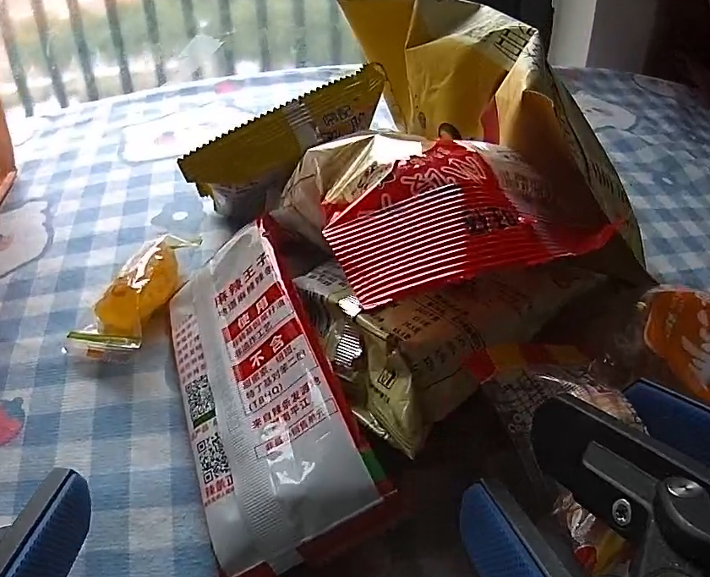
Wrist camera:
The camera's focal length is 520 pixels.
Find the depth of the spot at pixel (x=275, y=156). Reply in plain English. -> From where the picture was taken, the spot at pixel (x=275, y=156) is about 208 mm away.
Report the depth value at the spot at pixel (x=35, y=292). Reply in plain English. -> Measured from the camera, the spot at pixel (x=35, y=292) is 217 mm away.
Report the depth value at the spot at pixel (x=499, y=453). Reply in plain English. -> The distance between the camera and the spot at pixel (x=499, y=453) comes out to 168 mm.
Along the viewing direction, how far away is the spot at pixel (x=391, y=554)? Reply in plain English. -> The spot at pixel (x=391, y=554) has a depth from the camera of 141 mm.
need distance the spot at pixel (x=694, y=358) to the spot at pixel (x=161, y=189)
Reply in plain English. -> From the spot at pixel (x=694, y=358) to the spot at pixel (x=161, y=189) it is 281 mm.
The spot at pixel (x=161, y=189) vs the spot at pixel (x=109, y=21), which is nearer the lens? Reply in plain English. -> The nearer to the camera, of the spot at pixel (x=161, y=189) and the spot at pixel (x=109, y=21), is the spot at pixel (x=161, y=189).
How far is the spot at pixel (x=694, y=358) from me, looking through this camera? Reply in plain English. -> The scene depth at the spot at pixel (x=694, y=358) is 168 mm.
